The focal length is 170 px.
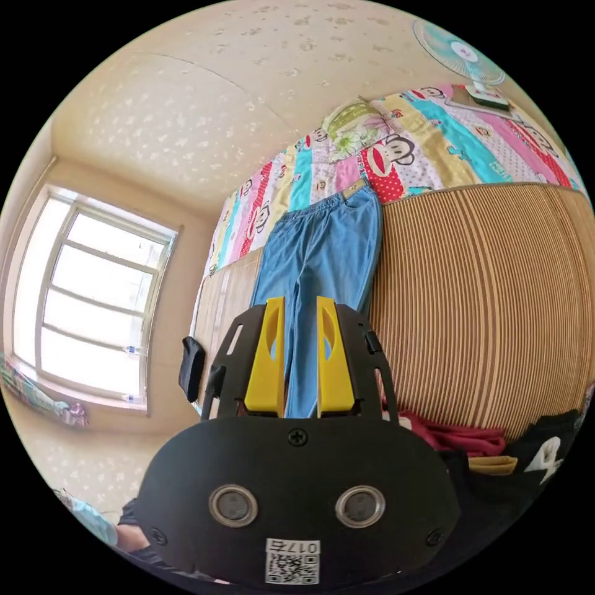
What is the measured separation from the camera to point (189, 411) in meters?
1.379

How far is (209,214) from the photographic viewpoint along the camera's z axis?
62.34 inches

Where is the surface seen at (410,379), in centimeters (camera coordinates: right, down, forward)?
(21.2, 13.8, 25.9)

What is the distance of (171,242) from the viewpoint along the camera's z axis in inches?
57.45

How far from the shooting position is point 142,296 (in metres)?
1.329

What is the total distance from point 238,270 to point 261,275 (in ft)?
0.728

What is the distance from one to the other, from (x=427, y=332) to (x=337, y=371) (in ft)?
0.953

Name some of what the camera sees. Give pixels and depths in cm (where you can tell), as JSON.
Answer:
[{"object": "window", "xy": [93, 297]}, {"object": "fan", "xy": [462, 52]}, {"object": "patterned sheet", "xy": [434, 149]}, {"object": "pants", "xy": [316, 260], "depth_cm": 47.4}]

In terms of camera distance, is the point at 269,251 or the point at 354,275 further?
the point at 269,251

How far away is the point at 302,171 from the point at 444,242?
2.234ft

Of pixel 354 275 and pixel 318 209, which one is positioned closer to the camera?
pixel 354 275

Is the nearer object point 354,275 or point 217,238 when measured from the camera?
point 354,275

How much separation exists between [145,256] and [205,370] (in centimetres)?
144.6

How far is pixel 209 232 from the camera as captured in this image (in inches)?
65.09

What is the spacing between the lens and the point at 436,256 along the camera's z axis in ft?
0.872

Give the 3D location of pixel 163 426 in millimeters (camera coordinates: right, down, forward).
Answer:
(-1298, 1220, 1171)

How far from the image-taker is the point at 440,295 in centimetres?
25.3

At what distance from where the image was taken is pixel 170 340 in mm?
1366
